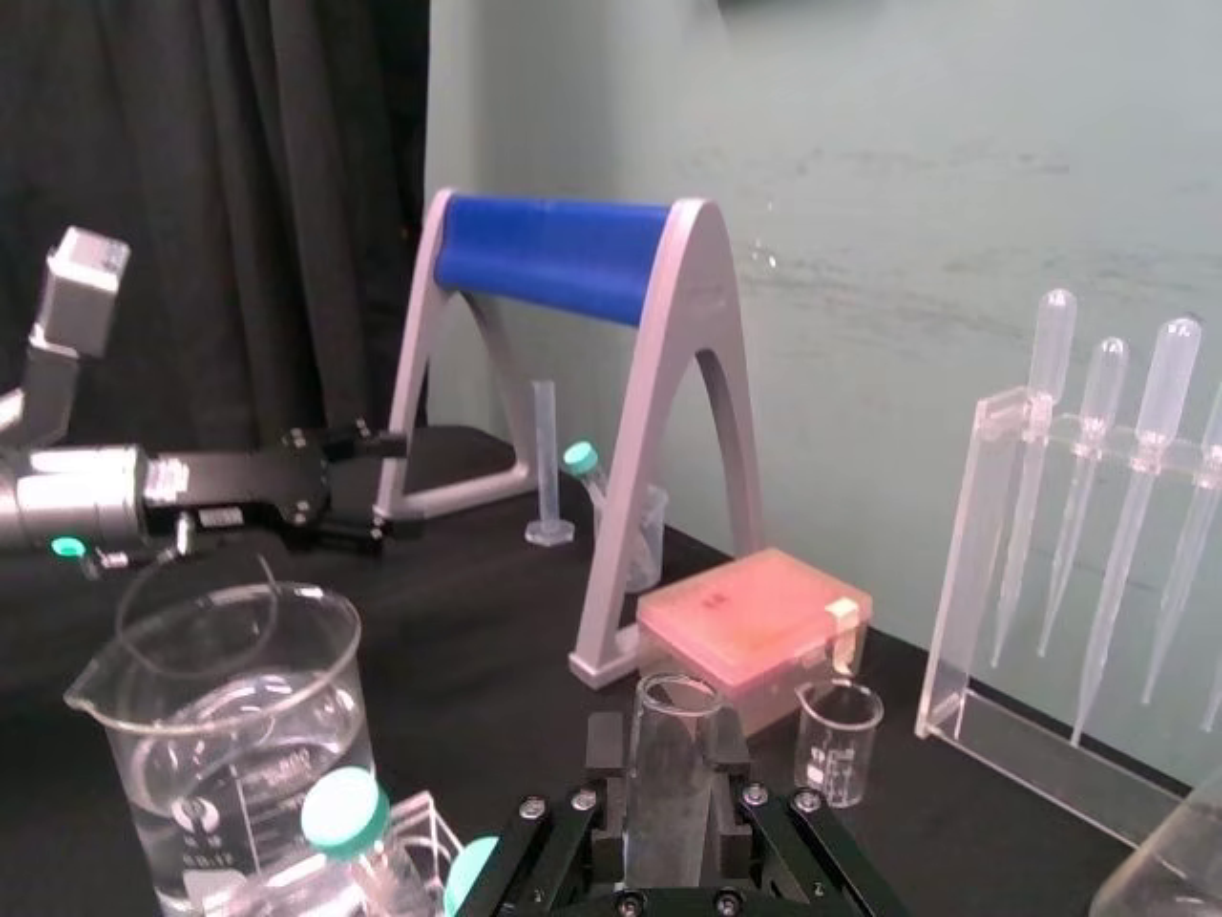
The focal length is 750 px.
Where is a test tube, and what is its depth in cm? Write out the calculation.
Location: (548, 530)
Opposite edges: (549, 381), (549, 545)
Span in the image = 545 - 381 = 164 px
Physical span ~ 13.6 cm
Depth = focal length * physical span / span in the image = 750 * 13.6 / 164 = 62.2 cm
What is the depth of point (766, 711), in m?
0.410
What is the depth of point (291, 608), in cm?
31.4
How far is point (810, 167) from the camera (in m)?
0.770
